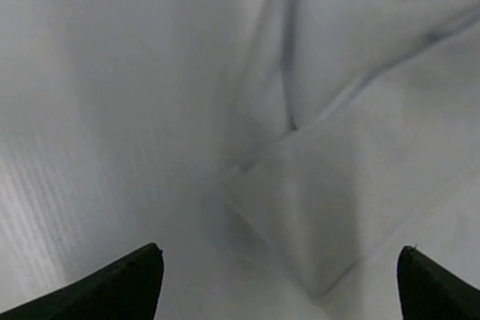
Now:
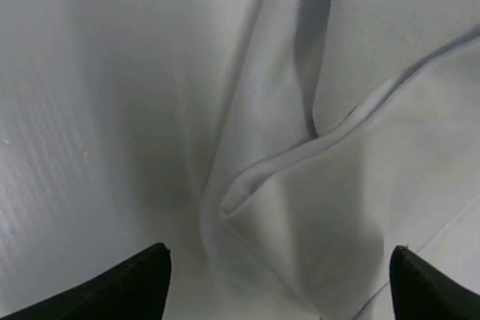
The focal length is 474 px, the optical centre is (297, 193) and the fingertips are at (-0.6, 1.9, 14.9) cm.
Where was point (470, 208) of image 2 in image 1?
[436, 200]
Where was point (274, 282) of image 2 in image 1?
[269, 252]
